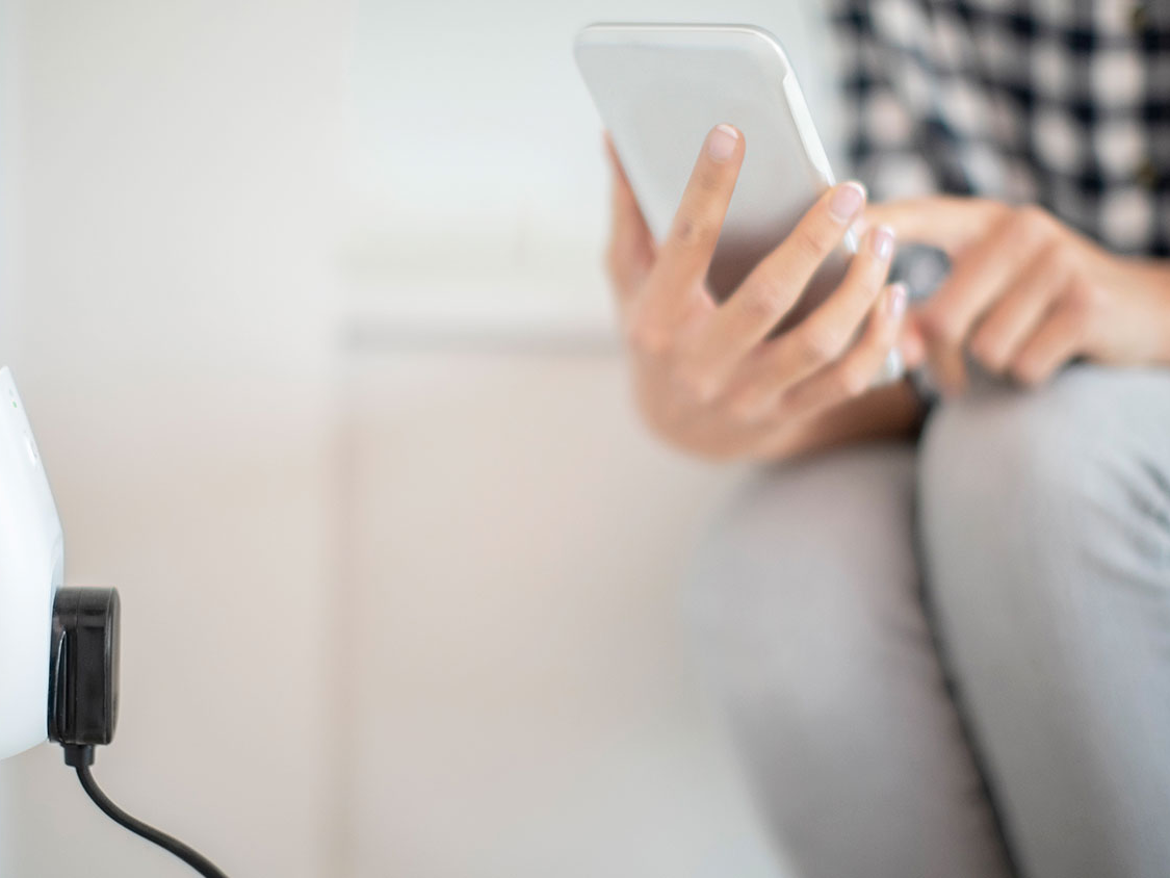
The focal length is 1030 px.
### Figure out the depth difference between pixel 292,141 and the closer white smartphone seen at 683,111
Use cm. Format: JSON
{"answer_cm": 17.0}

### is the camera less than 20 centimeters away from pixel 108,127
Format: JSON
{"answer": false}

### Estimate the distance between the camera and pixel 310,45. Use cm. Format: JSON
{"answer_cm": 53.2}

### Find the distance between pixel 947,753 and the camera. Use cm. Format: JSON
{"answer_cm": 40.4}

